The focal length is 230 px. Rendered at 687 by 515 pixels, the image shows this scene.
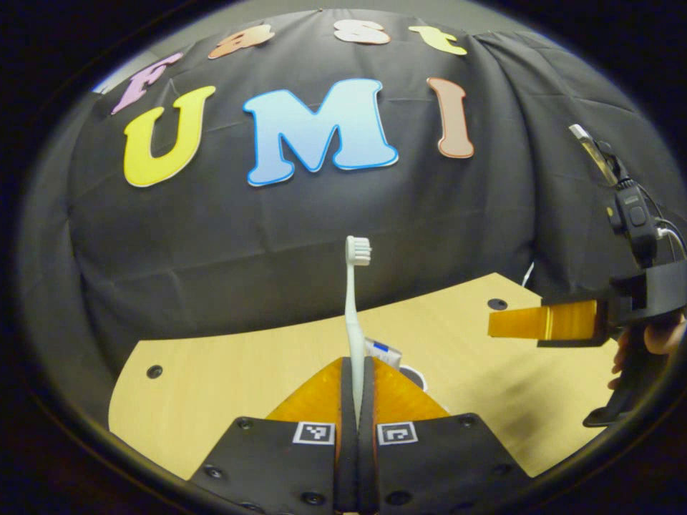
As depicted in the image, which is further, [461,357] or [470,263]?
[470,263]

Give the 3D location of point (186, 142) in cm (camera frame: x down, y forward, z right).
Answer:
(-44.8, 54.5, -55.0)

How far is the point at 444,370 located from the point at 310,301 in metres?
0.484

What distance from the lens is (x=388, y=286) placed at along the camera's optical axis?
74.8 cm

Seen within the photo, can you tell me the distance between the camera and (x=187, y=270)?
0.641 meters

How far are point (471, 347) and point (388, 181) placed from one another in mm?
578

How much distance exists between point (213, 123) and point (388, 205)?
0.690m

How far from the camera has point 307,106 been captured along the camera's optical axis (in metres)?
0.582

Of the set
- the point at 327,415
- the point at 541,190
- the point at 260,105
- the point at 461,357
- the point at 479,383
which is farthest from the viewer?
the point at 541,190

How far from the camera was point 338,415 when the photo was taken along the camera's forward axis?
6.4cm

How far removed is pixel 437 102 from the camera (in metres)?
0.596

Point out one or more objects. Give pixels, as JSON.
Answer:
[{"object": "toothpaste tube", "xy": [382, 350]}, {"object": "white toothbrush", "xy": [352, 315]}]

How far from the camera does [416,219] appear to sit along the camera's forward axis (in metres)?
0.704

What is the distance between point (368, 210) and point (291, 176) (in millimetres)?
267

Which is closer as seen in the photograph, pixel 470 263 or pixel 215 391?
pixel 215 391

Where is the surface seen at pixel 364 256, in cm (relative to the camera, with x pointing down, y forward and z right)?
(-0.1, 17.0, 1.6)

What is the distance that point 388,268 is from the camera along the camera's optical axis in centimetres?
73.2

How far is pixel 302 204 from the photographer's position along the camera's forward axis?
65.8 cm
